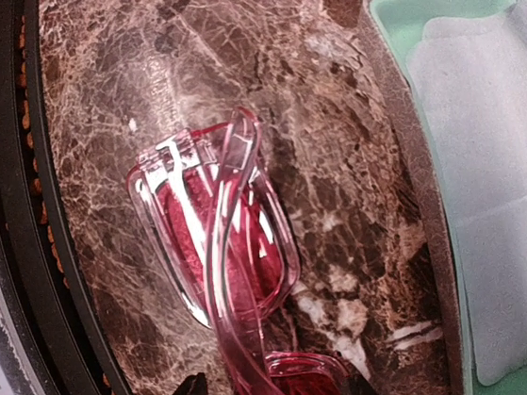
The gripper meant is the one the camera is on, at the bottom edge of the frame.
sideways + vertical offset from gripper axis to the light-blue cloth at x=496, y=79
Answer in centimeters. right by 8 cm, up by 10 cm
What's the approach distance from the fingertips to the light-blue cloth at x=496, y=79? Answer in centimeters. 4 cm
